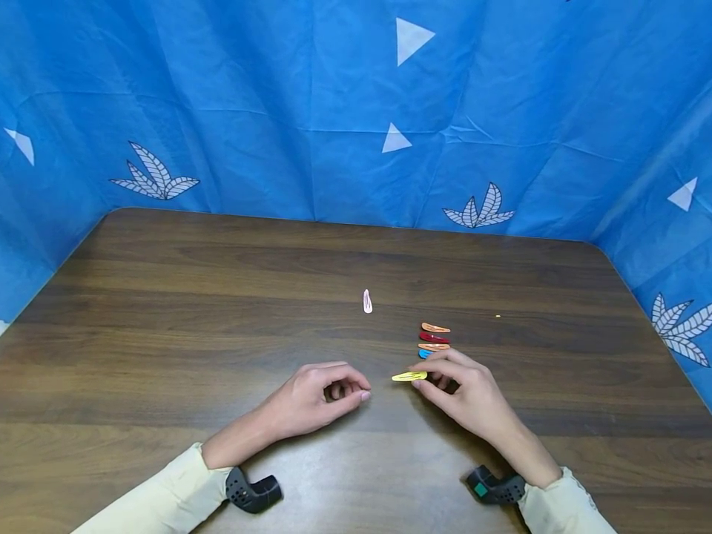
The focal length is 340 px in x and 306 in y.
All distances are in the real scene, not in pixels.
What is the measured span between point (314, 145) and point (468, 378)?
42.9cm

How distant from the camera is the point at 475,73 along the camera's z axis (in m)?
0.464

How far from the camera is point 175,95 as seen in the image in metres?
0.492

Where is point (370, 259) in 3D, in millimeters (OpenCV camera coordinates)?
(28, -16, 626)

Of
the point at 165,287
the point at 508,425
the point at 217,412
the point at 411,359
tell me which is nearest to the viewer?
the point at 508,425

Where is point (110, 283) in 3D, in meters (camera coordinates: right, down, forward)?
(-0.382, 0.028, 0.551)

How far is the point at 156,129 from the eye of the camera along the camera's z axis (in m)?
0.555

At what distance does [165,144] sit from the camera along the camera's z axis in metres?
0.573

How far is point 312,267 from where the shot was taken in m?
0.607

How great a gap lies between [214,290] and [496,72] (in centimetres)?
54.8

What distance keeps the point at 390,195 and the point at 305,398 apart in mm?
417

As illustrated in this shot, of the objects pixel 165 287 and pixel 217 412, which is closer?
pixel 217 412

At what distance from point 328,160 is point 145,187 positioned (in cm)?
35.3

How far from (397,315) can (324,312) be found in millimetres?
117

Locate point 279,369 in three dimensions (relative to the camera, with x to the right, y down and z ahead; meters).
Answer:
(-0.105, 0.158, 0.476)

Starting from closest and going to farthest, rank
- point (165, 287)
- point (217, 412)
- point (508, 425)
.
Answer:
point (508, 425), point (217, 412), point (165, 287)

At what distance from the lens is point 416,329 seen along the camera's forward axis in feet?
1.756

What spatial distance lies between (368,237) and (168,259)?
1.176 ft

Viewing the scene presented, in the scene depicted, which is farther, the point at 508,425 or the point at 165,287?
the point at 165,287

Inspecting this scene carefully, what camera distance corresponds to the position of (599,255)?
0.688m

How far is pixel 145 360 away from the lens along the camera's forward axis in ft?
1.542

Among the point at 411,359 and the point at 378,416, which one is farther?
the point at 411,359

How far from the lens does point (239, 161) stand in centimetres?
58.2
